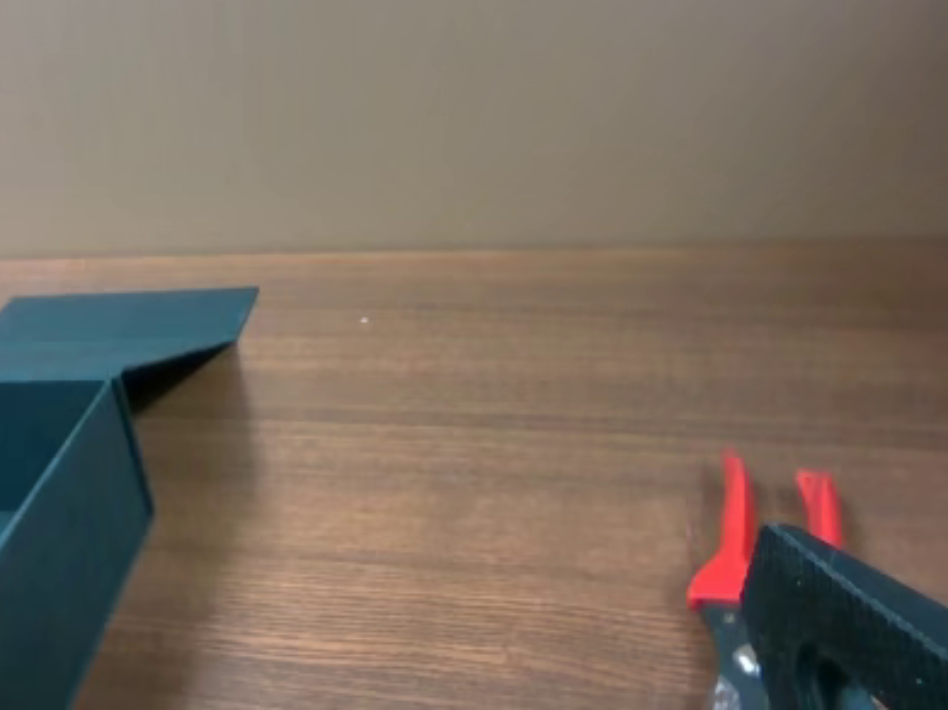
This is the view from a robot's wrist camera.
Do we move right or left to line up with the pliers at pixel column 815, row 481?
Confirmed: right.
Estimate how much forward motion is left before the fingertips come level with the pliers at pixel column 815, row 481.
About 8 in.
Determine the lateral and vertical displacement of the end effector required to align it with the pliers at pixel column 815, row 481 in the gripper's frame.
Move 8 in right and 6 in down.
